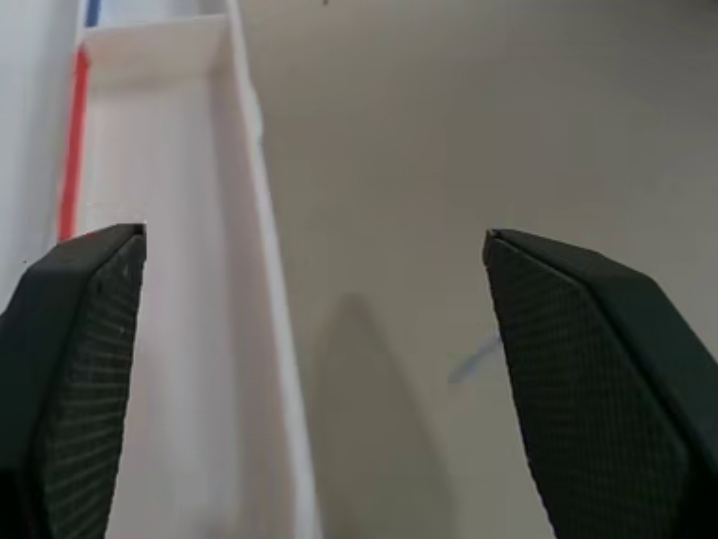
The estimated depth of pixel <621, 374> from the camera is 72 millimeters.
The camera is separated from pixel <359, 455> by 117 millimeters.
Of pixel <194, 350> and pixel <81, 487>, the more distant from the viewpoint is pixel <194, 350>.
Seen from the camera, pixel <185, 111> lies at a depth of 171 millimeters.
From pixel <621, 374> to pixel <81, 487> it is 51 millimeters.
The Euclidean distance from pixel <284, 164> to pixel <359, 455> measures 68 millimeters.
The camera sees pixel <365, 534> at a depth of 110 millimeters.
